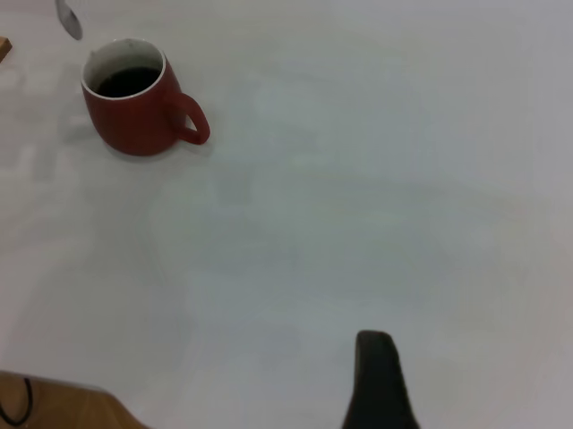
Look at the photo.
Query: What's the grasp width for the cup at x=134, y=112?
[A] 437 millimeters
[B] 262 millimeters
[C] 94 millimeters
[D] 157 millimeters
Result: C
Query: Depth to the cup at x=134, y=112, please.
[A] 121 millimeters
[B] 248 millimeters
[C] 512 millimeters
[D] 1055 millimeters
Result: C
